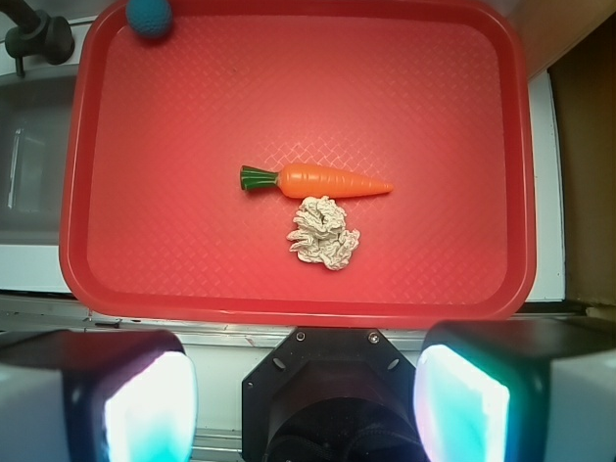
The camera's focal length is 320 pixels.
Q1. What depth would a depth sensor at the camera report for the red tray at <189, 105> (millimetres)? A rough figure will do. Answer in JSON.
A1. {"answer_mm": 289}

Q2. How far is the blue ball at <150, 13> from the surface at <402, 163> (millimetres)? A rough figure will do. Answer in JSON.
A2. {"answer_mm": 266}

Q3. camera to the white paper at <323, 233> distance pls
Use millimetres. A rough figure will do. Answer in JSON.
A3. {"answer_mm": 253}

